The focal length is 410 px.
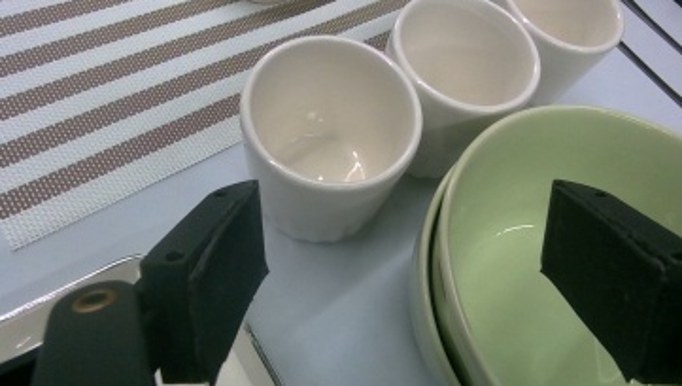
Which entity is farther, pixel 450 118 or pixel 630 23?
pixel 630 23

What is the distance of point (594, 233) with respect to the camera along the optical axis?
0.267 ft

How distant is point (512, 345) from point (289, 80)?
5.43 inches

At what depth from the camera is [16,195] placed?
0.18m

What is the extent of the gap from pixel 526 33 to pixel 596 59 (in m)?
0.04

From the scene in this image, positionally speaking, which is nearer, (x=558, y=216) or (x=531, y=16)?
(x=558, y=216)

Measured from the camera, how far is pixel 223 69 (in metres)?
0.22

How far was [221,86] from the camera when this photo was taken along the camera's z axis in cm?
21.3

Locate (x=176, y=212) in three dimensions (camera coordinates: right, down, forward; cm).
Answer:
(-7.2, 0.9, 18.5)

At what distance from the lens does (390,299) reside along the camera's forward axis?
18.5cm

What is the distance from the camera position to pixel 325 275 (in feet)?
0.60

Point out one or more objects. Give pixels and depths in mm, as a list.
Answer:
- green bowl (597, 154): 155 mm

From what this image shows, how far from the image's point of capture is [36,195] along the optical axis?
17.9 cm

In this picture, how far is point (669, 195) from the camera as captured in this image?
150 millimetres

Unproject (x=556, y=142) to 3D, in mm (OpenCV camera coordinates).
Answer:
(83, -19, 151)

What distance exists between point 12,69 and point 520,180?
23.6 centimetres

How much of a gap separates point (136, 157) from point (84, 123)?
3.0cm

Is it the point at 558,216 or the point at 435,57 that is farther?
the point at 435,57
